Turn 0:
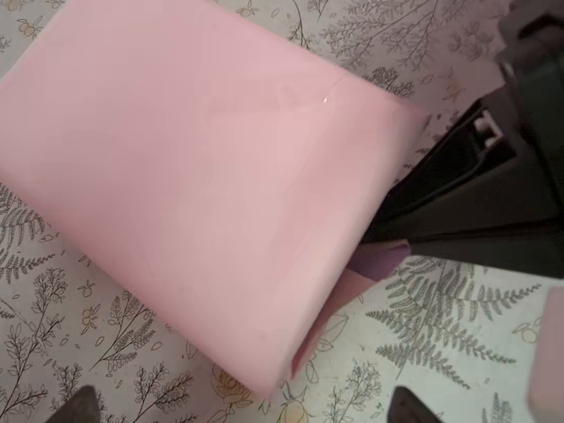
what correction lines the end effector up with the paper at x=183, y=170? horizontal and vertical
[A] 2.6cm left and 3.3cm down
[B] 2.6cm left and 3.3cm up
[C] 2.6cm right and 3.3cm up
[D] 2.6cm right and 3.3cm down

B

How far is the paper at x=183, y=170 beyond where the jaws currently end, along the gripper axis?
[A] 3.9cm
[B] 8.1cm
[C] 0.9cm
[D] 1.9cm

B

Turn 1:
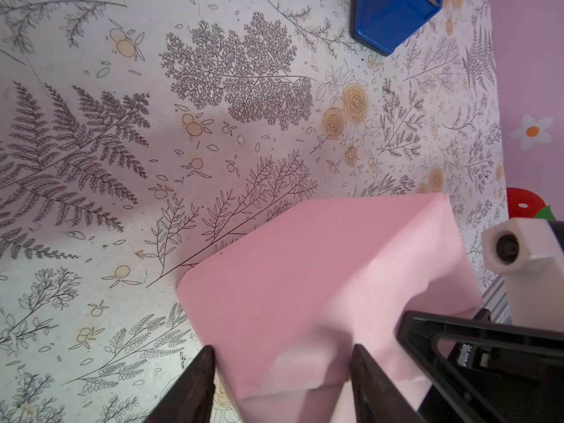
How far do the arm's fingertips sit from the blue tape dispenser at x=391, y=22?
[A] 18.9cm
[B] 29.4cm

B

